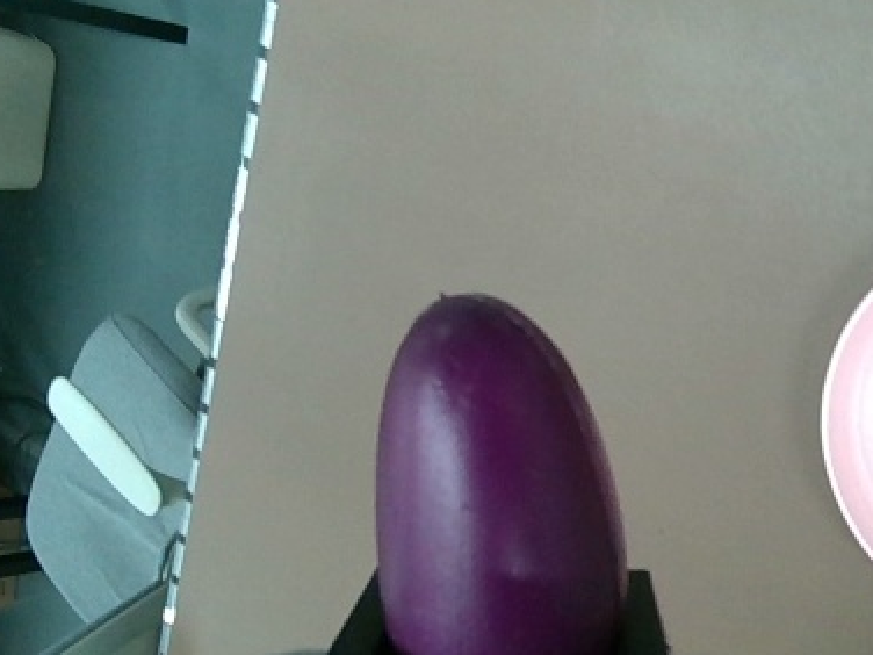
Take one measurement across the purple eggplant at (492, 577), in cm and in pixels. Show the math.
True size ~ 3.5 cm
Opposite edges: (379, 577), (625, 577)
Apparent size = 625 - 379 = 246 px
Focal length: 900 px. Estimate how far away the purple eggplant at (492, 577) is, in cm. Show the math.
Distance from the camera = focal length * true size / apparent size = 900 * 3.5 / 246 = 12.8 cm
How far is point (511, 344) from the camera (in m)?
0.127
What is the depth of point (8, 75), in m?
2.024
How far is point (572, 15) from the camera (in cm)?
50.9
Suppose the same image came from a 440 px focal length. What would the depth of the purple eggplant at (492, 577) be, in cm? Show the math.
Distance from the camera = focal length * true size / apparent size = 440 * 3.5 / 246 = 6.3 cm
